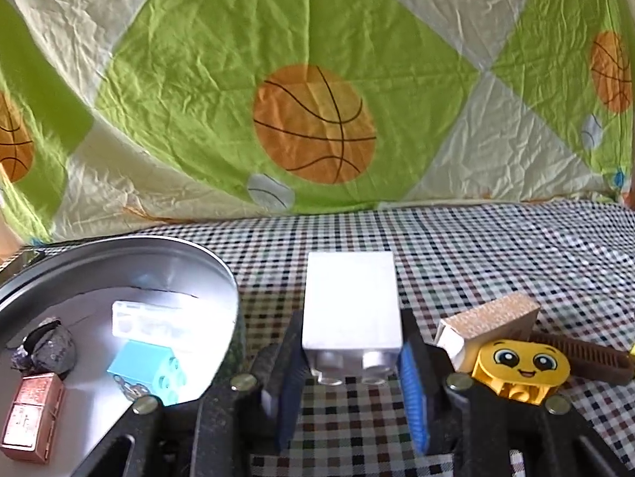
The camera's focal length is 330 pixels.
(1) To decrease the gap between the cork-topped block at (x=488, y=326) and the white toy brick at (x=351, y=307) by moving only the cork-topped block at (x=488, y=326), do I sweep it right or left in the image?
(a) right
(b) left
Solution: (b) left
(2) Would you be wrong to say the translucent white brick at (x=145, y=324) is in neither the centre nor the right of the picture?
(a) yes
(b) no
Solution: (b) no
(3) Is the light blue brick at (x=151, y=369) lost if only the right half of the frame is kept?
(a) yes
(b) no
Solution: (a) yes
(4) If I pad the canvas so the light blue brick at (x=151, y=369) ends up centred, which side needs the extra padding, right or left?
(a) right
(b) left
Solution: (b) left
(5) Seen from the camera, is the motion left or right when the hand shifts sideways from where the translucent white brick at (x=145, y=324) is to where the cork-topped block at (x=488, y=326) is?
(a) right
(b) left
Solution: (a) right
